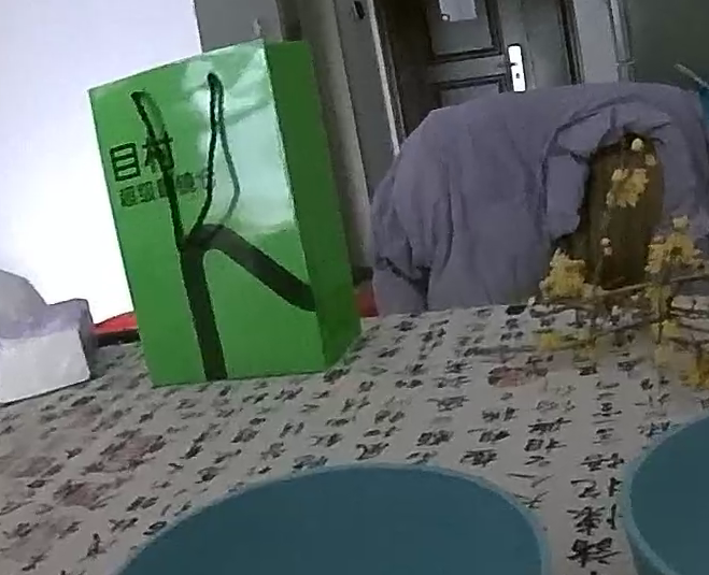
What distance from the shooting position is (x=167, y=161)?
0.660 metres

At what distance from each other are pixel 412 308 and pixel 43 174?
248.7 cm

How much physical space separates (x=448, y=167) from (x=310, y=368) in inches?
27.75

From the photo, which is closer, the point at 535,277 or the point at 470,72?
the point at 535,277

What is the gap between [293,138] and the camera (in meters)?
0.645

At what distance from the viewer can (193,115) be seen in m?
0.644

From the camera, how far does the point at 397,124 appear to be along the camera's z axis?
5.129m

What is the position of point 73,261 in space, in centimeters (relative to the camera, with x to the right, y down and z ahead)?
(-122.4, -14.5, 337.0)

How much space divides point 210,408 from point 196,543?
341 millimetres

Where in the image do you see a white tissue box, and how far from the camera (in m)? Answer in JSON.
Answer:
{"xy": [41, 354], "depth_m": 0.763}

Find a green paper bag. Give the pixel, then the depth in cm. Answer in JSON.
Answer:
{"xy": [235, 225], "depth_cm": 65.7}

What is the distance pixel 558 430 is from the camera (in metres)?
0.477

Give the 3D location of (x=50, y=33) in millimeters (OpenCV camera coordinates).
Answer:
(-1265, -1108, 3091)

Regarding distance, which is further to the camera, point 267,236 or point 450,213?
point 450,213

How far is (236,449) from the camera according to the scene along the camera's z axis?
54.1 cm

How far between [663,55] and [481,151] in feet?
6.699

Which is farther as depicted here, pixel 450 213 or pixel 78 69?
pixel 78 69

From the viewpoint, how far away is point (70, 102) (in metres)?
3.152

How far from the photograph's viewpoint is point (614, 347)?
59.7cm
